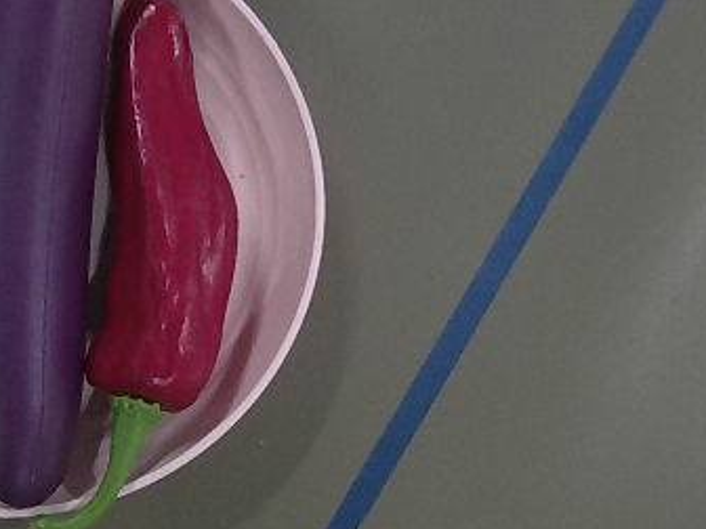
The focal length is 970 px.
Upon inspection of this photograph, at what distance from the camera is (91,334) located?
308 millimetres

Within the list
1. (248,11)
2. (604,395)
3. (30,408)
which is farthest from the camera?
(604,395)

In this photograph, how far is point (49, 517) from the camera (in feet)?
0.958

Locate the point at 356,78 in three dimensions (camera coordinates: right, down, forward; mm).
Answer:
(1, -66, 357)

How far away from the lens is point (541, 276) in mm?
356

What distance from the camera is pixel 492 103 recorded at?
0.363 m

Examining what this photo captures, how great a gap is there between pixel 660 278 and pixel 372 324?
10.7 cm

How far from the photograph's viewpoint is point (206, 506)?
330mm

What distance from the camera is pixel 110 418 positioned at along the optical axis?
320mm

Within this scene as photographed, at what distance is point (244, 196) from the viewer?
33.8cm

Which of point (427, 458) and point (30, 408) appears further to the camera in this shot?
point (427, 458)

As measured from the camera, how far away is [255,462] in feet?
1.095

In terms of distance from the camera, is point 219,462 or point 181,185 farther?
point 219,462

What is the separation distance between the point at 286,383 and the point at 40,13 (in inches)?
5.65

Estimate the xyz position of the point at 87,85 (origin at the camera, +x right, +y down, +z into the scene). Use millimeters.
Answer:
(-81, -54, 296)

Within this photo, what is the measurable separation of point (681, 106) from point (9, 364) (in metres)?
0.255

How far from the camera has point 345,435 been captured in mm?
339

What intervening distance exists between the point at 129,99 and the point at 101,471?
120 mm

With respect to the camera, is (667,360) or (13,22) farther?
(667,360)

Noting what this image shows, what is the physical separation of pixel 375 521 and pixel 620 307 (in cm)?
11.8

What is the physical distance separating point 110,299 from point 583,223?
17.2 centimetres

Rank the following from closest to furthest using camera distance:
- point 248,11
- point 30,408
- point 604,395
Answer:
point 30,408, point 248,11, point 604,395

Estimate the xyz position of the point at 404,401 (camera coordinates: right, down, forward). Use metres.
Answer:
(0.018, 0.049, 0.343)
